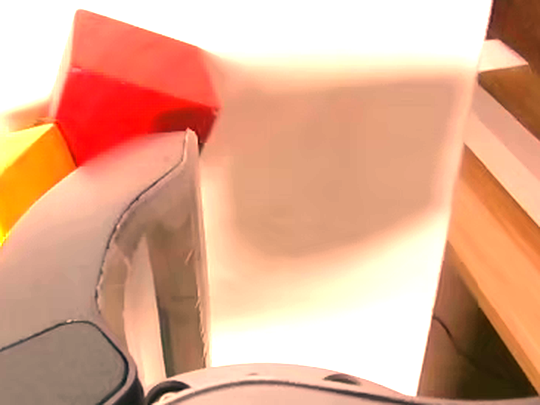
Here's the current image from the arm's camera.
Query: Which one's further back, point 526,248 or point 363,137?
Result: Point 526,248.
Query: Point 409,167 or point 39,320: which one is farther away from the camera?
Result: Point 409,167.
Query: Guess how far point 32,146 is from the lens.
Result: Around 12.4 cm.
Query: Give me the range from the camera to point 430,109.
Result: Around 21.5 cm.
